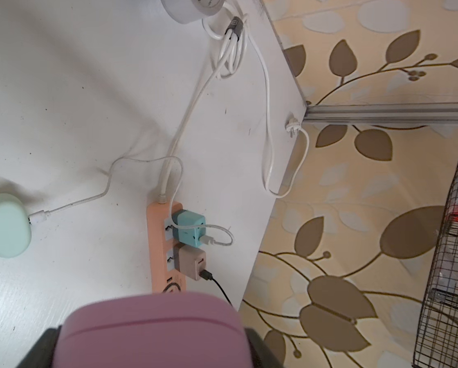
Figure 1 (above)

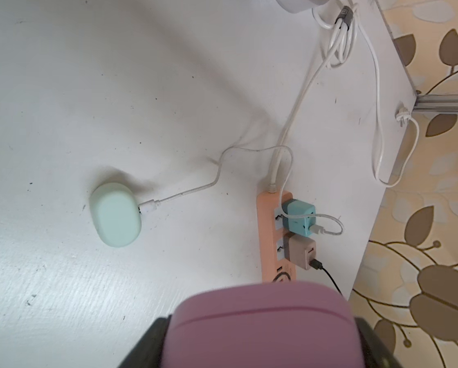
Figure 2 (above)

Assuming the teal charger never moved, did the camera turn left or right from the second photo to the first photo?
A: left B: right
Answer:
B
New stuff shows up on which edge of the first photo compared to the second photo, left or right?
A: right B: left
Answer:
A
